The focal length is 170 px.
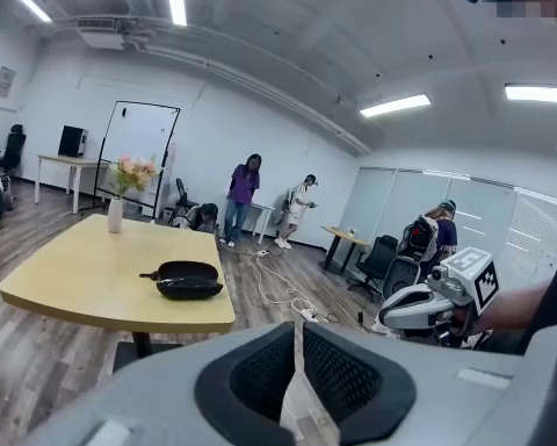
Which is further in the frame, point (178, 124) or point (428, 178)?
point (178, 124)

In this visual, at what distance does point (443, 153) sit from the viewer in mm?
2285

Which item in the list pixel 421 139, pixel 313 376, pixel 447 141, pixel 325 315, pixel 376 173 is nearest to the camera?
pixel 313 376

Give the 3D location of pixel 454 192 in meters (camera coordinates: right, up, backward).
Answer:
(2.841, 0.575, -2.043)

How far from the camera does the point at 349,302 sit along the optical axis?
7.268 ft

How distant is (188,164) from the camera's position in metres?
3.262

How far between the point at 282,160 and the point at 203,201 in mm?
1883

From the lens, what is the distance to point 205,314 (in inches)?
15.43

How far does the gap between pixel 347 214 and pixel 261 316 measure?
3.434m

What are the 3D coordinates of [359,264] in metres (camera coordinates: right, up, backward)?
(1.380, -0.701, -2.743)

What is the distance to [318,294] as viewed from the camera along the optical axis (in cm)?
223.1

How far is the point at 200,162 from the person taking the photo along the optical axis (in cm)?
332.2

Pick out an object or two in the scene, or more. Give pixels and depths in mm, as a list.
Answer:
- case (188, 281): 433 mm

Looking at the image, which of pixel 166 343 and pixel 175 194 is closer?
pixel 166 343

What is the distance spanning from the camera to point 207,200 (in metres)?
3.510

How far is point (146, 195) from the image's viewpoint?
9.158ft

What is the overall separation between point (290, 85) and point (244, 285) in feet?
12.156

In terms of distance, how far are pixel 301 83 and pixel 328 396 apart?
418.8 centimetres
